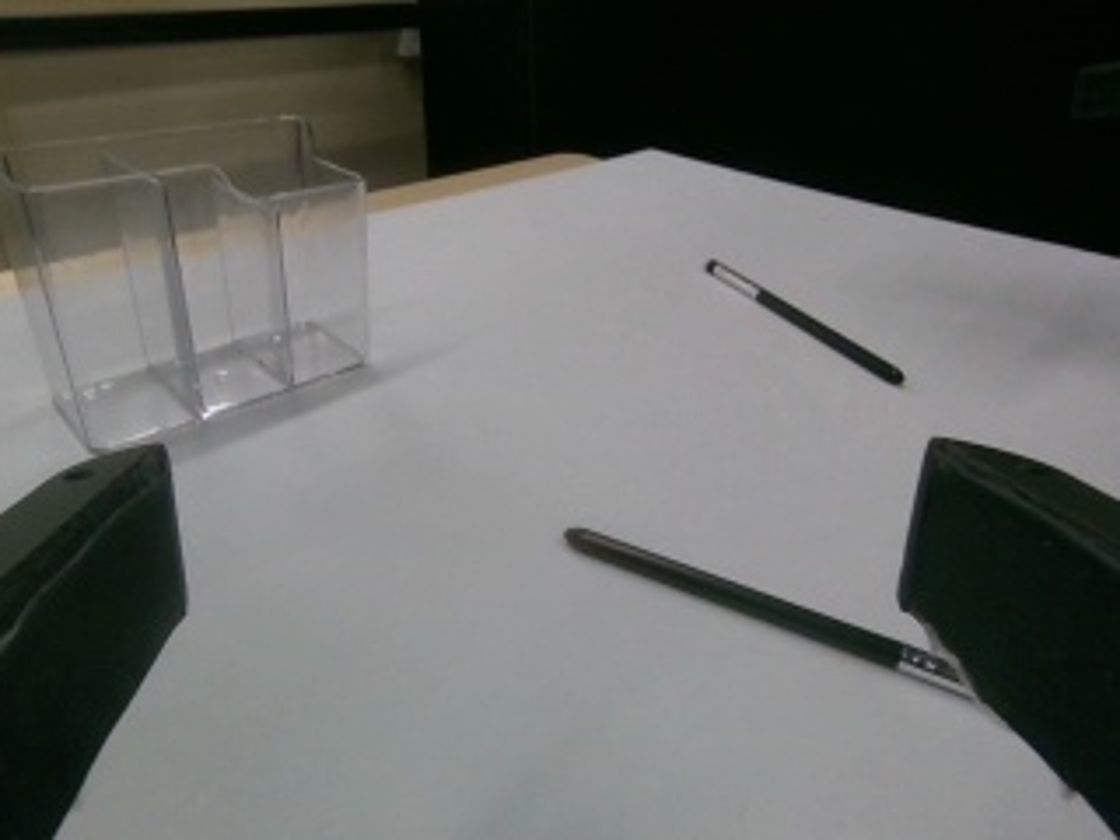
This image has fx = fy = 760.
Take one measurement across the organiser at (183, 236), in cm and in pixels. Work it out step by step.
Real span ~ 11.3 cm
Edges: (161, 134), (237, 404)
Apparent span = sqrt((237 - 161)**2 + (404 - 134)**2) = 280 px
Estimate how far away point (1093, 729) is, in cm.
6.6
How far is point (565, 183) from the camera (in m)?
0.62
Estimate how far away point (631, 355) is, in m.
0.37
